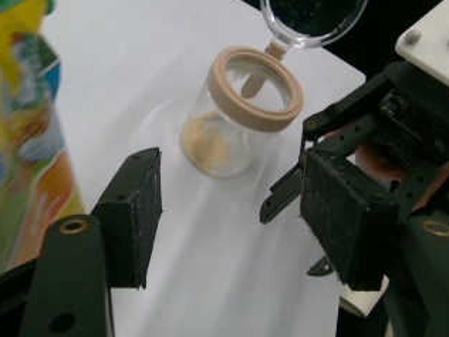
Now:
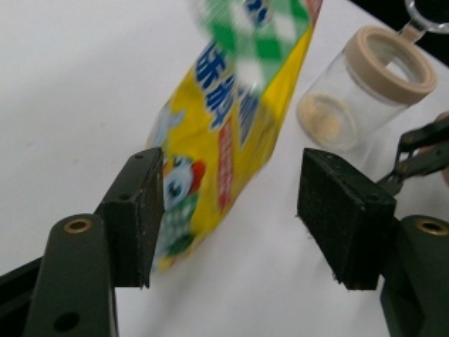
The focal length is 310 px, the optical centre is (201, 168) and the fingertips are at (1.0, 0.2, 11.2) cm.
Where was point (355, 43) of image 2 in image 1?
[214, 74]
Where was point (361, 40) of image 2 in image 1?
[219, 69]
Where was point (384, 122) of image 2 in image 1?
[266, 143]
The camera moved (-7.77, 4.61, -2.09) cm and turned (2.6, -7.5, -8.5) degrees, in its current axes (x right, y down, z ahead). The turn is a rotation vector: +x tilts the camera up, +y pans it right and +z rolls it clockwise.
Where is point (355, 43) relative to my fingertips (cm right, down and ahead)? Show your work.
In image 1: (214, 74)
Lens distortion: small
With the camera's turn undone = (214, 74) rotated by (-2.6, 7.5, 8.5) degrees = (267, 94)
Parallax in x = 267 − 355 = -88 px
Pixels from centre = 267 − 201 = 66 px
Depth = (focal length × move right − pixels from centre × move ahead) ÷ parallax = (310 × (-7.77) − 66 × (-2.09)) ÷ (-88) = (-2408.7 − (-137.94)) ÷ (-88) = -2270.76 ÷ (-88) = 25.8 cm
Right of the camera ≈ 13.0 cm
Down from the camera ≈ -10.5 cm
From the fingertips = (right, down, depth) − fingertips = (13.0, -10.5, 25.8) − (1.0, 0.2, 11.2) = (12.0, -10.7, 14.6) cm
Is that point where the fingertips would close? no
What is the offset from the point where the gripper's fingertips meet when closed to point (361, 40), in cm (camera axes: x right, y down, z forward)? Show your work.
In image 1: (219, 69)
Lens distortion: small
With the camera's turn undone = (219, 69) rotated by (-2.6, 7.5, 8.5) degrees = (273, 89)
Parallax in x = 273 − 361 = -88 px
Pixels from centre = 273 − 201 = 72 px
Depth = (focal length × move right − pixels from centre × move ahead) ÷ parallax = (310 × (-7.77) − 72 × (-2.09)) ÷ (-88) = (-2408.7 − (-150.48)) ÷ (-88) = -2258.22 ÷ (-88) = 25.7 cm
Right of the camera ≈ 13.4 cm
Down from the camera ≈ -10.7 cm
From the fingertips = (right, down, depth) − fingertips = (13.4, -10.7, 25.7) − (1.0, 0.2, 11.2) = (12.4, -10.9, 14.5) cm
Is that point where the fingertips would close? no
